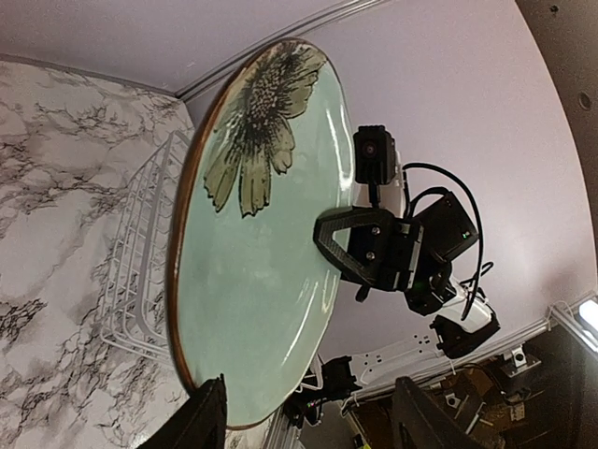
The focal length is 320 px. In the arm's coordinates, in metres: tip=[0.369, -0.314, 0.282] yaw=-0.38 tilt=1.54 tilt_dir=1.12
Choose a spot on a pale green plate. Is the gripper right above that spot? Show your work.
Pale green plate: at (252, 285)
Going straight down, the gripper lands at: (19, 425)
Gap right in the picture ≈ -0.010 m (measured in the arm's xy plane; from this camera angle, the point appears right of the landing spot)
Gap up in the picture ≈ 0.058 m
Picture right, in the arm's axes = (cos(yaw), sin(yaw)) = (cos(-0.38), sin(-0.38)) = (0.929, -0.371)
Picture up, in the arm's axes = (-sin(yaw), cos(yaw)) = (0.371, 0.929)
Move = gap right × picture right + gap up × picture up = -0.010 × (0.929, -0.371) + 0.058 × (0.371, 0.929) = (0.012, 0.058) m
Target = tip + move = (0.369, -0.314) + (0.012, 0.058) = (0.381, -0.256) m
Distance to move = √(0.012² + 0.058²) = 0.059 m
Lined up (within 0.02 m)? 0.059 ≥ 0.02, so no
